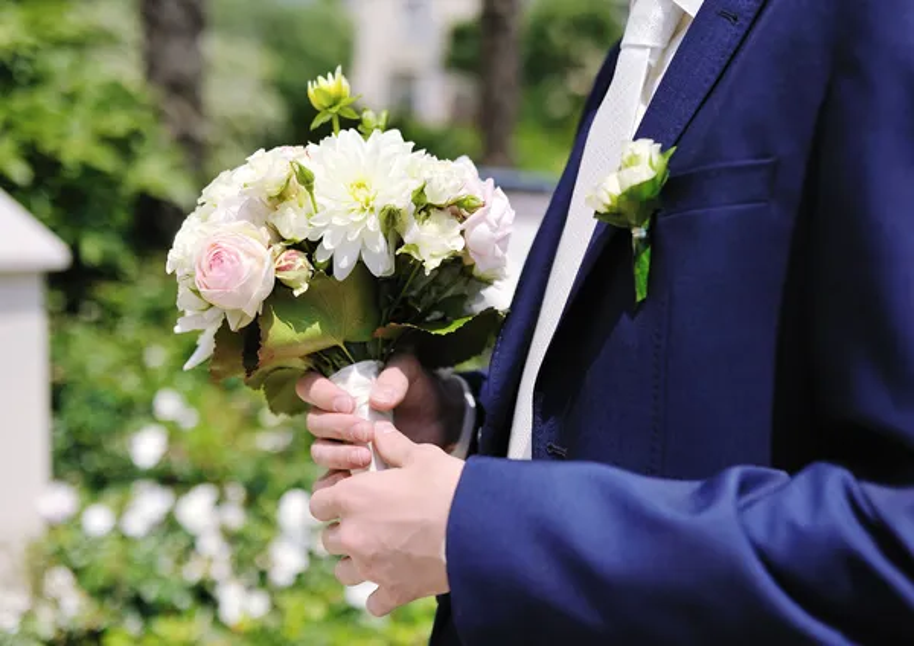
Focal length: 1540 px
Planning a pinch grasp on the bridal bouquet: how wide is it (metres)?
About 0.230 m.
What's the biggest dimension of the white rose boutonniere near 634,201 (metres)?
About 0.090 m.
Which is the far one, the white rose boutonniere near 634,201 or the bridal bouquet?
The bridal bouquet.
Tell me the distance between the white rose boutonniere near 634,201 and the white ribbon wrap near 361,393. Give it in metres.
About 0.277 m.
